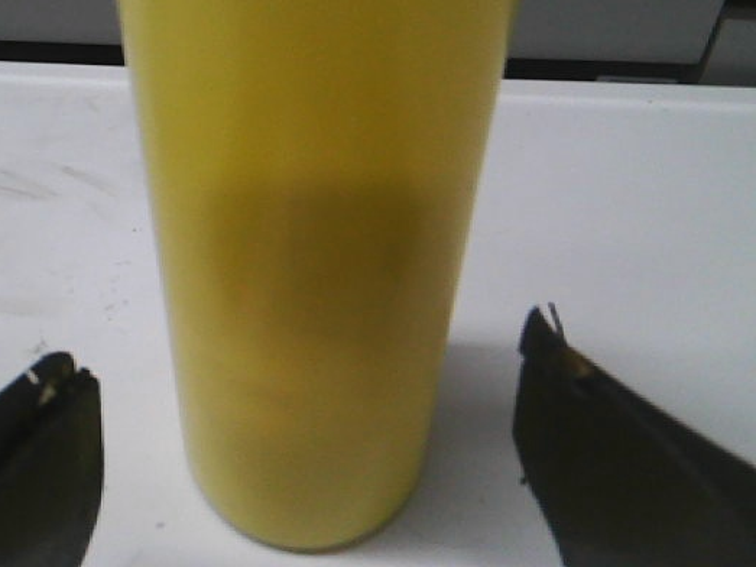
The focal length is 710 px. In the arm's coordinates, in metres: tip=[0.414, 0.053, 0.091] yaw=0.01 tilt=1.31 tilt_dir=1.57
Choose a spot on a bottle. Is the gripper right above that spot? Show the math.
Bottle: at (317, 18)
Going straight down, the gripper lands: below the image
Offset right in the image ~ 0.001 m
Offset up in the image ~ 0.009 m
Image right, in the arm's axes = (cos(yaw), sin(yaw)) = (cos(0.01), sin(0.01)) = (1.000, 0.010)
Image up, in the arm's axes = (-sin(yaw), cos(yaw)) = (-0.010, 1.000)
Move = offset right * image right + offset up * image up = 0.001 * (1.000, 0.010) + 0.009 * (-0.010, 1.000) = (0.001, 0.009) m
New position = tip + move = (0.414, 0.053) + (0.001, 0.009) = (0.415, 0.062) m
Length of the move = sqrt(0.001**2 + 0.009**2) = 0.009 m
Lined up (within 0.02 m)? 0.009 < 0.02, so yes
